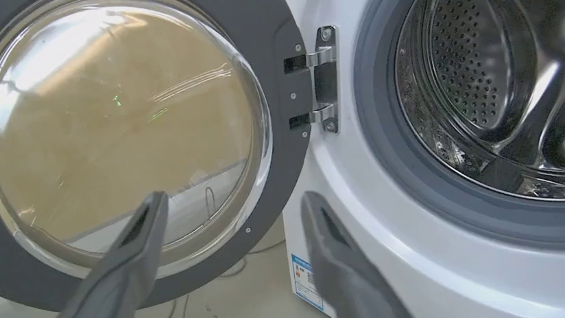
Quick one: depth of the spot at x=501, y=65 in millimeters?
=> ~673 millimetres
Compute the norm of the vector from the spot at x=457, y=192 to the washing machine door @ x=86, y=123. Use millimeters.
=> ~425 millimetres
How far into the scene is the washing machine door @ x=86, y=123, counting from the camera in millimeters?
=> ~296 millimetres
How far are the spot at x=501, y=65 and the spot at x=417, y=149 from each other in millimeters?
=> ~328 millimetres
Depth reading at the spot at x=181, y=227 in millimeters?
=> ~363 millimetres
